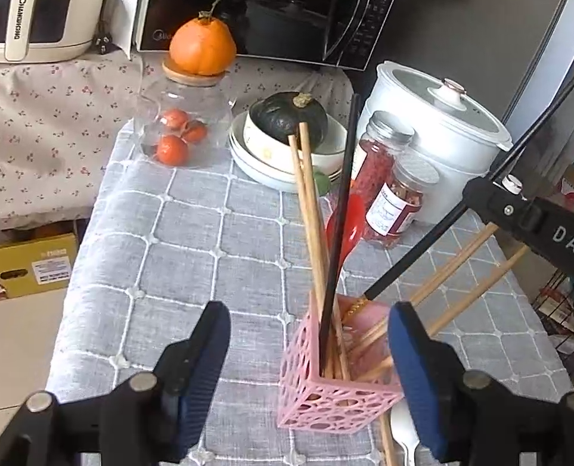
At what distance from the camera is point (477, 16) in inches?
23.35

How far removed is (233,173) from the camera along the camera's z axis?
0.487 m

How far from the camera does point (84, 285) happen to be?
0.999ft

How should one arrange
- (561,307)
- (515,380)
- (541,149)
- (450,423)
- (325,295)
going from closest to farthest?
(450,423), (325,295), (515,380), (561,307), (541,149)

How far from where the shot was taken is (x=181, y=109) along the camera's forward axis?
422mm

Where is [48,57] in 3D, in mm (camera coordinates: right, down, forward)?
(-349, -246, 401)

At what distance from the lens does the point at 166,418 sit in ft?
0.237

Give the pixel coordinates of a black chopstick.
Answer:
[338, 224]

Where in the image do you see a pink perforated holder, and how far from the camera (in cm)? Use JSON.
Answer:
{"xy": [323, 394], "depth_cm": 21.7}

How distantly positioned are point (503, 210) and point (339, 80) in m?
0.639

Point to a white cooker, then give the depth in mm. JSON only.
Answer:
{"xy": [436, 136], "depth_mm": 427}

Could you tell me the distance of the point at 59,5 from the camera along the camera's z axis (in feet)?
1.168

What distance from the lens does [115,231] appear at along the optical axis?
35.4 centimetres

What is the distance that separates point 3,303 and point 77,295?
0.416m

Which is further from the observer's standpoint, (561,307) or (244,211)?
(561,307)

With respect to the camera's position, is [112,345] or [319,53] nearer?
[112,345]

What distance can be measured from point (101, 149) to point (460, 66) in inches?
28.38

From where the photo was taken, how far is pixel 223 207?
1.425 ft

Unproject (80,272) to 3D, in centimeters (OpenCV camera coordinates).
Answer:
(-20.5, 4.0, 32.2)

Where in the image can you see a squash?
[291, 129]

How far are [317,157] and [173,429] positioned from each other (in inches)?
15.92
